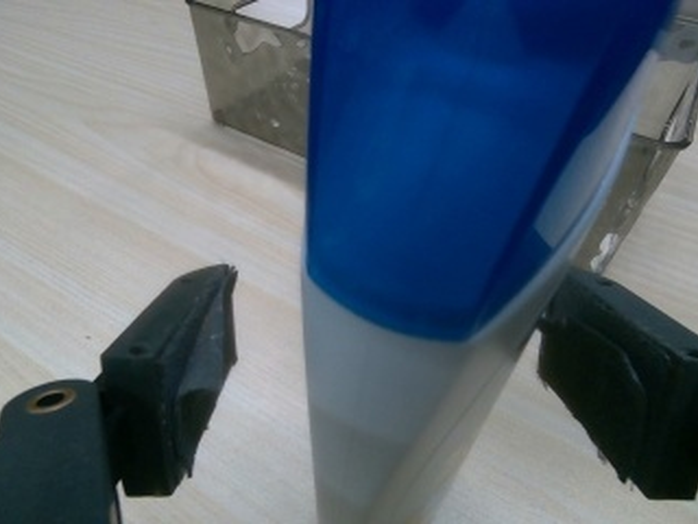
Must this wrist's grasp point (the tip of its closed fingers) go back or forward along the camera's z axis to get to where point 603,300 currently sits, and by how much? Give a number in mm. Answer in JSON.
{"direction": "back", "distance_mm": 32}

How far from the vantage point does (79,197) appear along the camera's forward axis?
262mm

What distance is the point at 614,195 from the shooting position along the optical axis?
19.5 centimetres

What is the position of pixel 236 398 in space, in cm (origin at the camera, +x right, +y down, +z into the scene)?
(-4.3, 5.3, 18.3)

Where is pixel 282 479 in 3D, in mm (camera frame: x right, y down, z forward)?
(-23, 75, 162)

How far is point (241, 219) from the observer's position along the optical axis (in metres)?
0.254

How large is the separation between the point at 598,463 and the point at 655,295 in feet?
0.319

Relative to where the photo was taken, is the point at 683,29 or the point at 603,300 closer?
the point at 603,300

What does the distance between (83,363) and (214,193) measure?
116 millimetres

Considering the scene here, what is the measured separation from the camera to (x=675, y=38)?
0.269 metres

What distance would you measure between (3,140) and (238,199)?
16.9cm

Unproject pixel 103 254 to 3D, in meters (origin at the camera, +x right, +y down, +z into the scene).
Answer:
(-0.122, -0.004, 0.233)

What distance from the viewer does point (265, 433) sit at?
17.4cm

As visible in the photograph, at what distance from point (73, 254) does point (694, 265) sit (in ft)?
1.025

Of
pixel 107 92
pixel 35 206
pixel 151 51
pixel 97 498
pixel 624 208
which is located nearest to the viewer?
pixel 97 498

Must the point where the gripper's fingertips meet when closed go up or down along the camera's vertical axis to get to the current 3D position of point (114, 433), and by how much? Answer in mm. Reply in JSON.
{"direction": "down", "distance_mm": 17}

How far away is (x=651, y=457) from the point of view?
7.0cm

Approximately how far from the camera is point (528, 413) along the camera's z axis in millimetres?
183

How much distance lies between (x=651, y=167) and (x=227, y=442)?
0.189 meters

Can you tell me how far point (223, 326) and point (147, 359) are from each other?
27mm

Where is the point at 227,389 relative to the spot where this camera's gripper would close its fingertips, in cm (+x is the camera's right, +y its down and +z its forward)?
(-5.5, 4.3, 7.2)

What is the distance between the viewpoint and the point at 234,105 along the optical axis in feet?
0.967

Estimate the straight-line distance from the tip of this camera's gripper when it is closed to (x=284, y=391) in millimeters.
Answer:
91

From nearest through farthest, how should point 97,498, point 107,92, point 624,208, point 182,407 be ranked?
1. point 97,498
2. point 182,407
3. point 624,208
4. point 107,92

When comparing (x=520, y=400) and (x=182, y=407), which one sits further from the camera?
(x=520, y=400)

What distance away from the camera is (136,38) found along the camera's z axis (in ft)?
1.357

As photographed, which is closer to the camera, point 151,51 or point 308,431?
point 308,431
